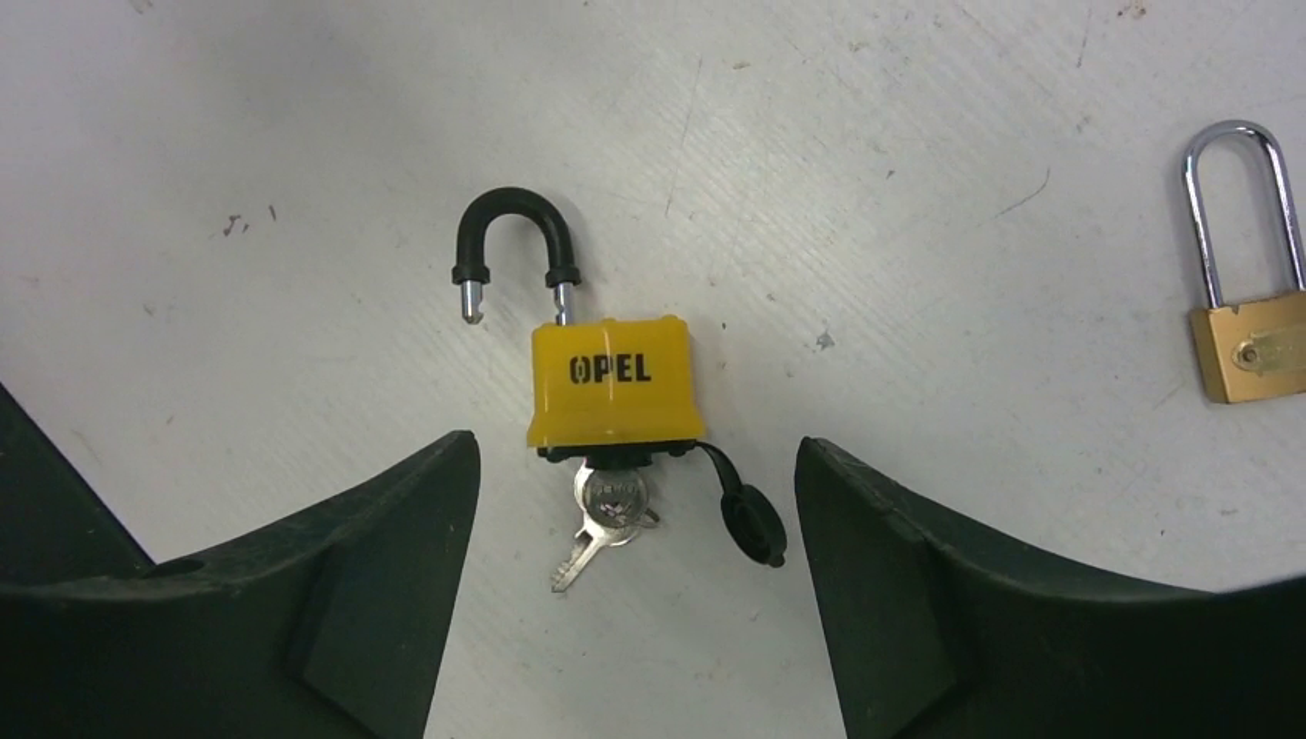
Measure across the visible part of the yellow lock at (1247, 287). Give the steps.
Actual size: about 7.6 cm
Edges: (1239, 120), (1253, 400)
Apparent size = sqrt((1253 - 1239)^2 + (400 - 120)^2) = 280 px
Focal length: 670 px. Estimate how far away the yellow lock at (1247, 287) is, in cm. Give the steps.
Depth = focal length * actual size / apparent size = 670 * 7.6 / 280 = 18.2 cm
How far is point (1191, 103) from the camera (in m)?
0.182
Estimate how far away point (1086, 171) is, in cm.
18.7
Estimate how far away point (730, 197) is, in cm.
20.2
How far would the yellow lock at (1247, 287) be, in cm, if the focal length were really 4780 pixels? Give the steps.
Depth = focal length * actual size / apparent size = 4780 * 7.6 / 280 = 129.7 cm
